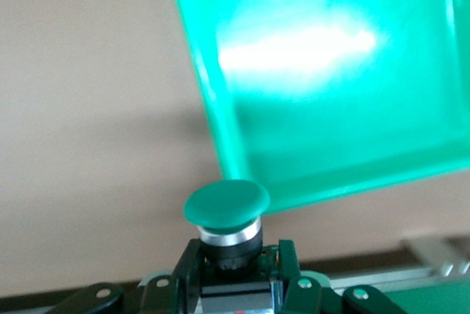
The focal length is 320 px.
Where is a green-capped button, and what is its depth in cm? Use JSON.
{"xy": [224, 204], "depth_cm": 14.3}
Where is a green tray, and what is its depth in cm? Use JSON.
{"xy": [346, 61], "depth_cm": 28.7}
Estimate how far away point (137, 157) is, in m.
0.30
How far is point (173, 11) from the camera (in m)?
0.28
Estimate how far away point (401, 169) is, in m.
0.29
